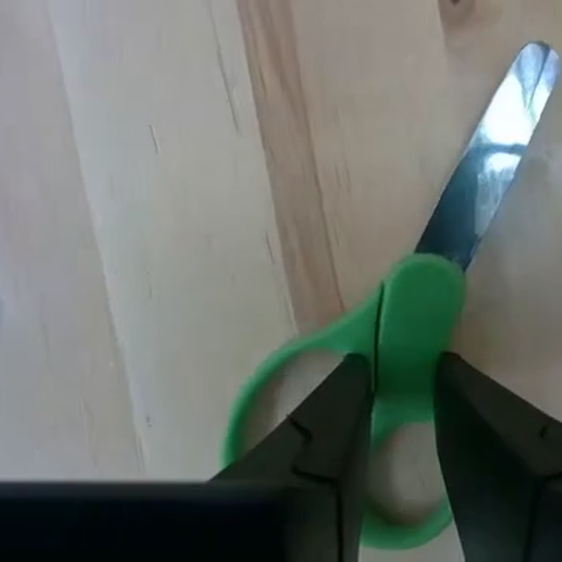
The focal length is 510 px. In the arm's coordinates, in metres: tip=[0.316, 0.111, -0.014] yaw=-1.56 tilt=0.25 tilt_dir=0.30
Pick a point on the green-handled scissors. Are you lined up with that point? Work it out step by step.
Green-handled scissors: at (395, 330)
Spot straight below the gripper: (404, 374)
Error right in the image: about -0.002 m
Error up in the image: about 0.011 m
Image right, in the arm's axes = (cos(yaw), sin(yaw)) = (cos(-1.56), sin(-1.56)) = (0.011, -1.000)
Image up, in the arm's axes = (-sin(yaw), cos(yaw)) = (1.000, 0.011)
Move = error right * image right + error up * image up = -0.002 * (0.011, -1.000) + 0.011 * (1.000, 0.011) = (0.011, 0.002) m
New position = tip + move = (0.316, 0.111) + (0.011, 0.002) = (0.327, 0.113) m
Distance to move = sqrt(0.011^2 + 0.002^2) = 0.011 m
Lined up (within 0.02 m)? 0.011 < 0.02, so yes
